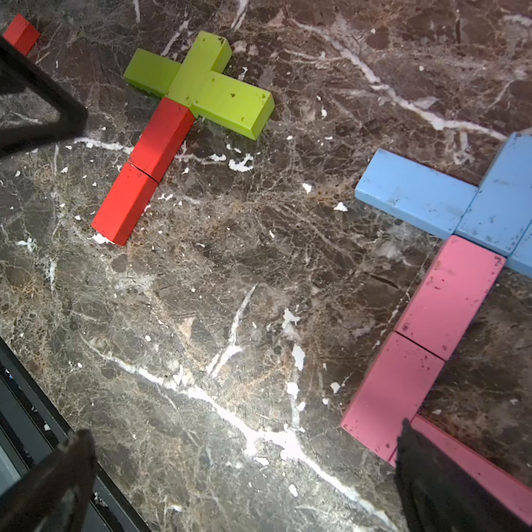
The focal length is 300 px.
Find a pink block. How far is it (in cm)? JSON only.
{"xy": [464, 270], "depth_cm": 16.5}
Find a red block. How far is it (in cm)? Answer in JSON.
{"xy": [130, 194], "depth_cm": 25.1}
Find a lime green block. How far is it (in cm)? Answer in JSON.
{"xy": [231, 102], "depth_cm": 23.2}
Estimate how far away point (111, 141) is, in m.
0.288
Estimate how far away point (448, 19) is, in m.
0.202
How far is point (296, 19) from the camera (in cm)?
24.1
